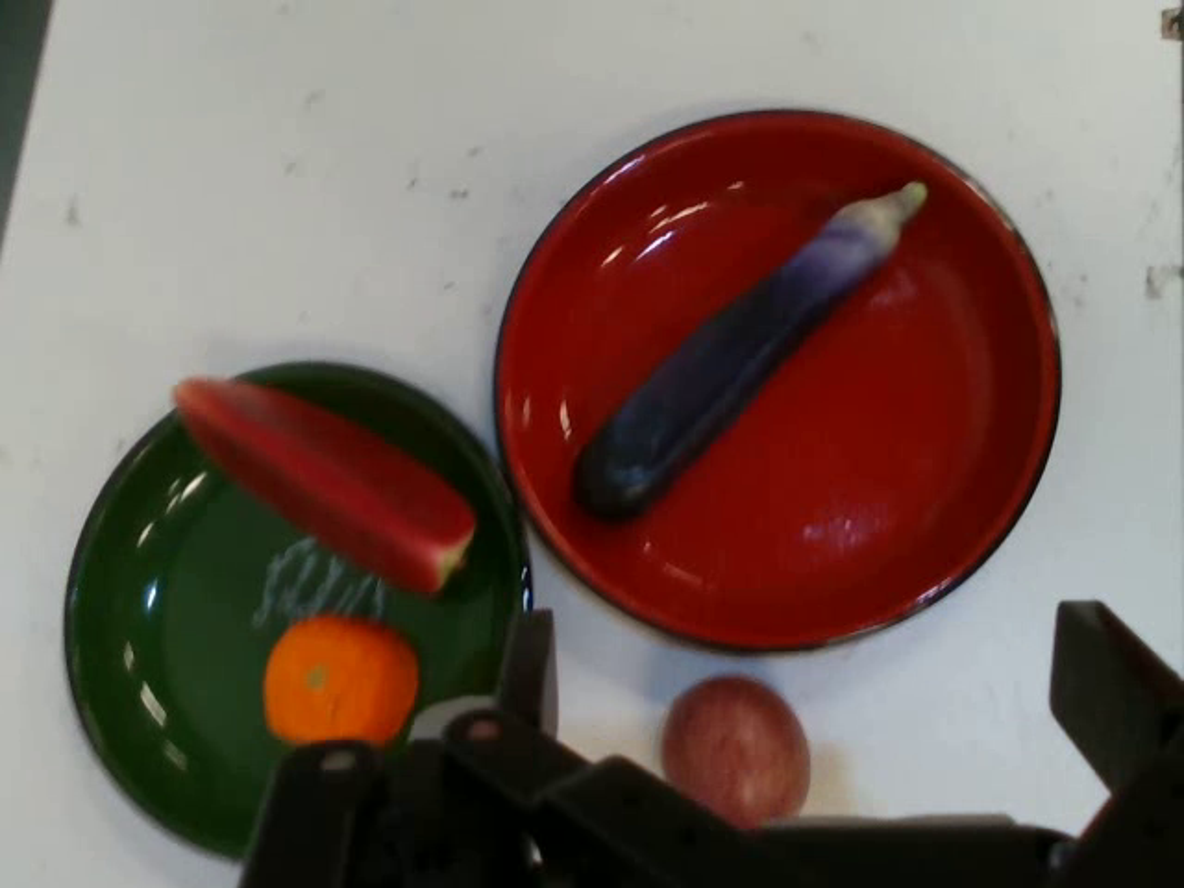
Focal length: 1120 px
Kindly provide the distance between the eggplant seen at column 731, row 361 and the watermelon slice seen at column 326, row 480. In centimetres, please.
18.2 centimetres.
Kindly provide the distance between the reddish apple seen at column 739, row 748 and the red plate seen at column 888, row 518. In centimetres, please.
12.9 centimetres.
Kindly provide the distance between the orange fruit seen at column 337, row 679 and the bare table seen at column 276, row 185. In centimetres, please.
27.2 centimetres.
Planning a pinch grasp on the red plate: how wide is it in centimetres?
24.3 centimetres.
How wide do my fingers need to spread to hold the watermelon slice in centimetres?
5.5 centimetres.
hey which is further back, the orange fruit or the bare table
The bare table.
